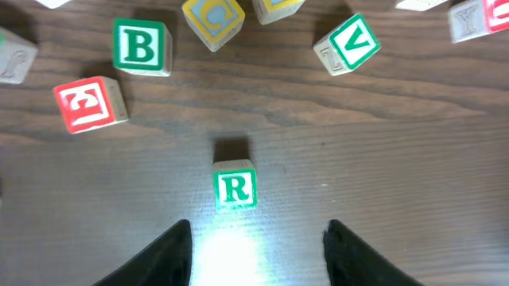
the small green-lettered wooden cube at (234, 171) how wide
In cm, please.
2.9 centimeters
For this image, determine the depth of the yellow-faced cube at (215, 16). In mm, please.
164 millimeters
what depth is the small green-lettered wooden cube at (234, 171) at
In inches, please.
7.1 inches
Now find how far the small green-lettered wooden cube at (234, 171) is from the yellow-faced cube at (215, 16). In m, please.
0.103 meters
